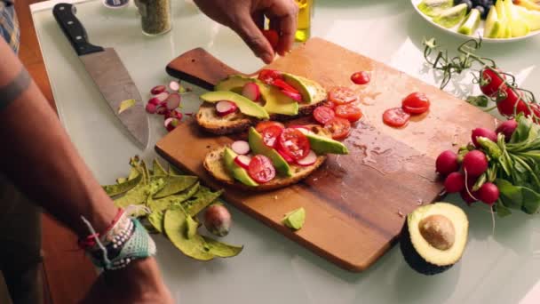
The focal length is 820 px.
How long is the toasted bread slice seen at 246,121 in actual size? Answer: 18 centimeters.
Can you estimate how wide the radish bunch seen at 473,165 actually is? Answer: 11 centimeters.
For my lab report, what is the width of the avocado half shell? Answer: 8 centimeters.
the beaded bracelet seen at 119,244 how wide Answer: 7 centimeters.
What depth would a depth sensor at the camera report for the beaded bracelet seen at 119,244? Answer: 86 centimeters.
which is nearer, the avocado half shell or the toasted bread slice seen at 246,121 Answer: The avocado half shell.
